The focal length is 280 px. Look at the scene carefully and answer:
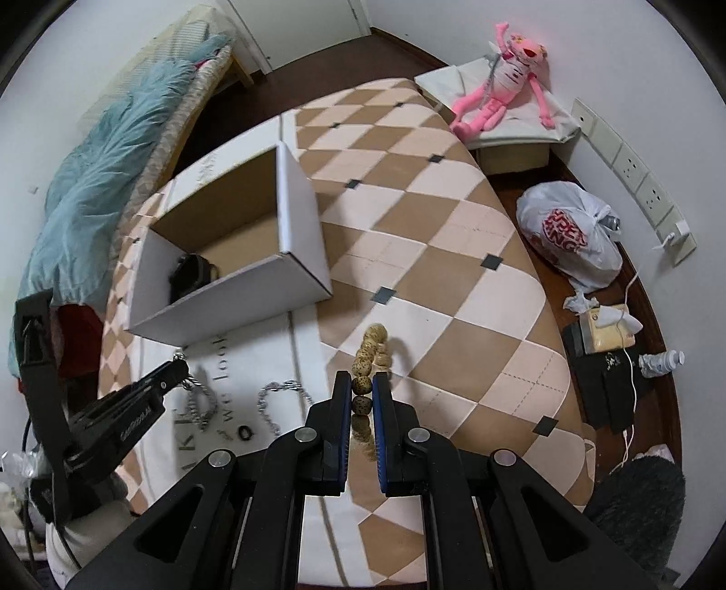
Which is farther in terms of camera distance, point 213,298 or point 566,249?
point 566,249

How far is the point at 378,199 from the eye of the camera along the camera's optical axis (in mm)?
233

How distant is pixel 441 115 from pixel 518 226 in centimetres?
38.4

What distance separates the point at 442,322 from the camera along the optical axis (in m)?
0.18

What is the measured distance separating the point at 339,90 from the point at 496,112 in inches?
38.33

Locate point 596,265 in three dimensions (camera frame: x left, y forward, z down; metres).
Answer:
(-0.503, 0.437, -0.093)

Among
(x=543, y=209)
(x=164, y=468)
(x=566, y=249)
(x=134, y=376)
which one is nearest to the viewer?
(x=164, y=468)

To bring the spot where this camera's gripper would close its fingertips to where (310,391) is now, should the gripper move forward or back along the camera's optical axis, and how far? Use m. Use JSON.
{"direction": "forward", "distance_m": 0.065}

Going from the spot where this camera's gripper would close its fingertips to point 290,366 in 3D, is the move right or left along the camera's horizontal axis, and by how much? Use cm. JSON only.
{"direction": "left", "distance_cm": 5.5}

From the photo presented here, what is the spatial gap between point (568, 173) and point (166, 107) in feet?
4.22

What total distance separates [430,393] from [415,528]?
0.319ft

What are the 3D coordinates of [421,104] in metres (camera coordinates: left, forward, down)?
(-0.074, 0.269, -0.249)

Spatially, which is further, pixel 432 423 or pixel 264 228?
pixel 264 228

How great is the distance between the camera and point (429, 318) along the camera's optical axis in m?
0.19

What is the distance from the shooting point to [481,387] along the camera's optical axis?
163 millimetres

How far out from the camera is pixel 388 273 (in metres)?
0.21

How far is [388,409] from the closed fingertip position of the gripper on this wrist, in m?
0.04

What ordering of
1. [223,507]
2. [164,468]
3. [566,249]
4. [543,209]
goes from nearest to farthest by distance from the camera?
[223,507]
[164,468]
[566,249]
[543,209]

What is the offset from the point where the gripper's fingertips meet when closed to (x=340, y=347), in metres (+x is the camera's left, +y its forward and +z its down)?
(0.016, 0.070, -0.009)

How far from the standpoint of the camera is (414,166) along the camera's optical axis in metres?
0.24

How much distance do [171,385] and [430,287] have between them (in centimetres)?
21.8

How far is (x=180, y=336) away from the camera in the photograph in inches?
8.55

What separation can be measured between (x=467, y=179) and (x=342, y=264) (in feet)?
0.44

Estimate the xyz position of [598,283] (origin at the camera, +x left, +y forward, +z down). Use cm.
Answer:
(-56.8, 48.8, -6.0)

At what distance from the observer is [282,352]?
0.21 metres

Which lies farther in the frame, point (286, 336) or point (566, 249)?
point (566, 249)

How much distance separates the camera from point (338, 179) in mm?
256
